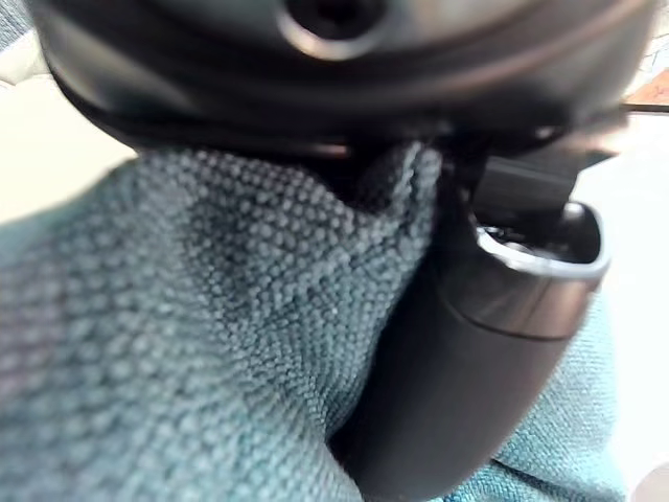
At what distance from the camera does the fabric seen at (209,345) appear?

about 0.047 m

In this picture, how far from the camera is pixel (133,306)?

about 0.041 m

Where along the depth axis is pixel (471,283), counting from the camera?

about 0.049 m

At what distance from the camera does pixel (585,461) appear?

about 0.079 m

